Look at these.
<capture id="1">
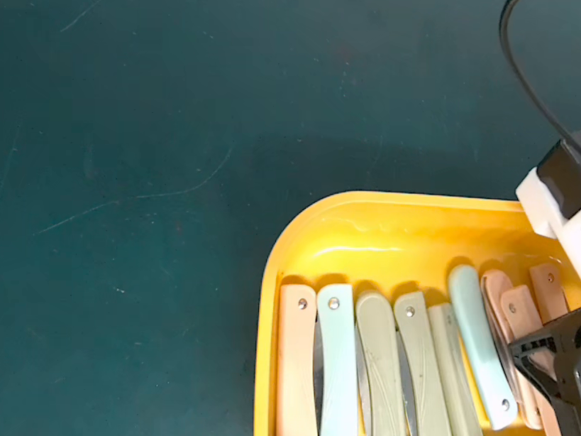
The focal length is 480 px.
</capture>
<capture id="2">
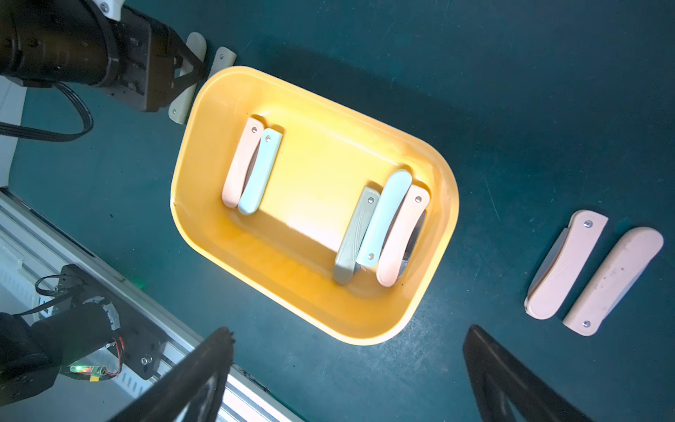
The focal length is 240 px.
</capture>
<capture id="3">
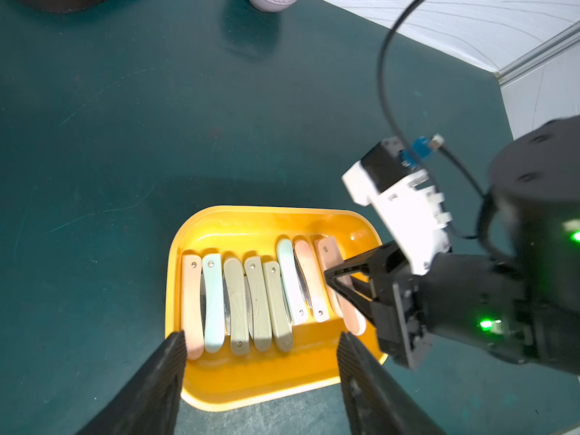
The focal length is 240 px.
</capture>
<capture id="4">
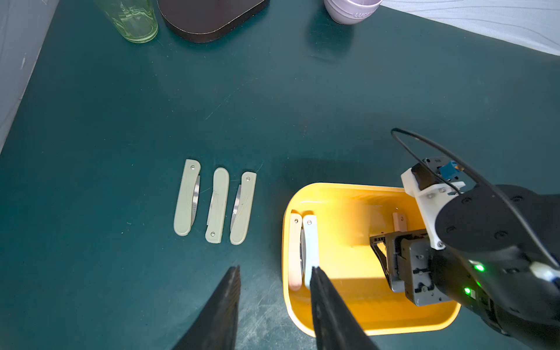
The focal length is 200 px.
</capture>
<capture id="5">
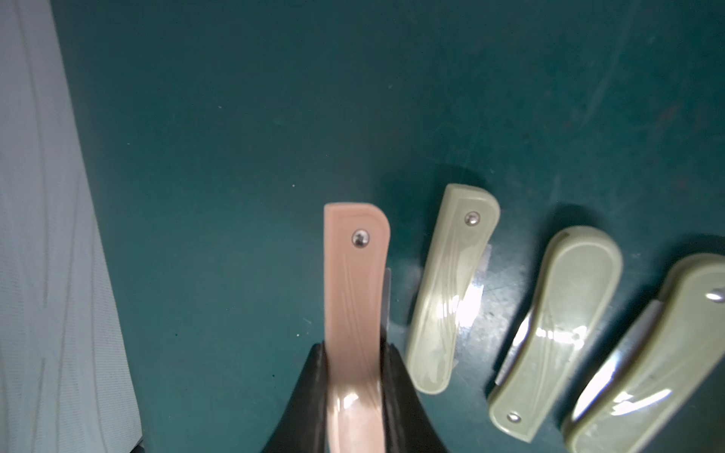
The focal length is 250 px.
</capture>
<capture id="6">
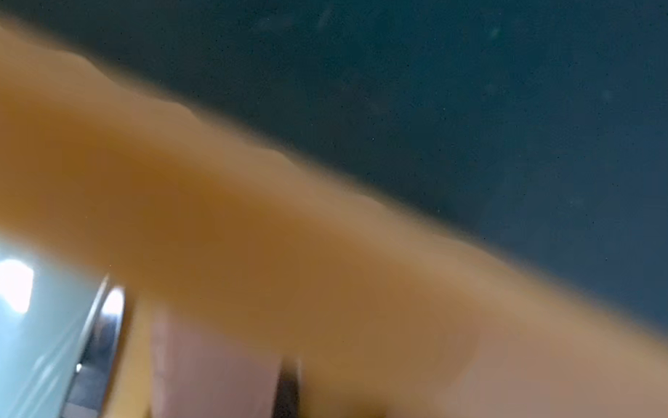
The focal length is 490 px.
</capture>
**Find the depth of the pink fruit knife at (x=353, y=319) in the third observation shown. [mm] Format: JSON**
{"answer_mm": 280}

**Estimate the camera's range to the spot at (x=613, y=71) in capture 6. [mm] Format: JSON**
{"answer_mm": 95}

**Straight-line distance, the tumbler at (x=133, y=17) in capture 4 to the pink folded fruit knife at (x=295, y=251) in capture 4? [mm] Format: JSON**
{"answer_mm": 390}

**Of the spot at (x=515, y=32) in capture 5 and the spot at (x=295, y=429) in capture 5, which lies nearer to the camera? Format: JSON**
{"answer": "spot at (x=295, y=429) in capture 5"}

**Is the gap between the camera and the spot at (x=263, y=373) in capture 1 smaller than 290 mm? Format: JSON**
{"answer": true}

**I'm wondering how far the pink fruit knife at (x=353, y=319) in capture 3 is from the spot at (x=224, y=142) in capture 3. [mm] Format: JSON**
{"answer_mm": 252}

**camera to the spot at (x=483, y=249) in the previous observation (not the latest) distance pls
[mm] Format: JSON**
{"answer_mm": 101}

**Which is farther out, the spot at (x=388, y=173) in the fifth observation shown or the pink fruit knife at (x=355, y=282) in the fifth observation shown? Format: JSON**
{"answer": "spot at (x=388, y=173) in the fifth observation shown"}

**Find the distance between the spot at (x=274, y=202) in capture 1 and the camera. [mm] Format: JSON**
{"answer_mm": 300}

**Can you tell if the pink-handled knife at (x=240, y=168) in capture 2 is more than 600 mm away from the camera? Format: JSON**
{"answer": false}

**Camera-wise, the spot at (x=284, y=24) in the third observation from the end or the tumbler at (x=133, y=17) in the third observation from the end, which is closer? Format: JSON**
{"answer": "tumbler at (x=133, y=17) in the third observation from the end"}

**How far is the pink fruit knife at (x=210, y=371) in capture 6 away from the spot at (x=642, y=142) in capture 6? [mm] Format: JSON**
{"answer_mm": 82}

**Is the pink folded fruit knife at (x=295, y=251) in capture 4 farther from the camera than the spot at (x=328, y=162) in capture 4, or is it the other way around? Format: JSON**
{"answer": "spot at (x=328, y=162) in capture 4"}

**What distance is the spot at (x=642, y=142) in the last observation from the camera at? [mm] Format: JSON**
{"answer_mm": 100}

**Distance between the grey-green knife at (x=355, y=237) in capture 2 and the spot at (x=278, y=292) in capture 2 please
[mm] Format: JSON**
{"answer_mm": 90}

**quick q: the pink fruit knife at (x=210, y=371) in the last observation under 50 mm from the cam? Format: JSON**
{"answer": false}

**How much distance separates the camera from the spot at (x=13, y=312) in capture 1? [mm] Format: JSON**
{"answer_mm": 279}

